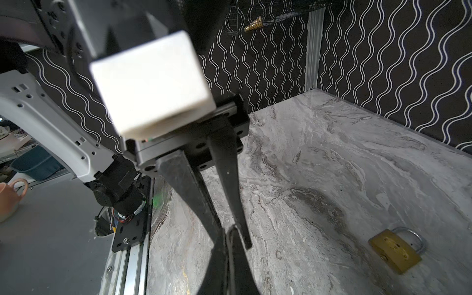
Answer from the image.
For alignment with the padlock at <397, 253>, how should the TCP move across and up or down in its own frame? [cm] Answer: 26.2 cm right, 16.7 cm down
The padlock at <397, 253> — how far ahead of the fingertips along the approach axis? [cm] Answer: 9.0 cm
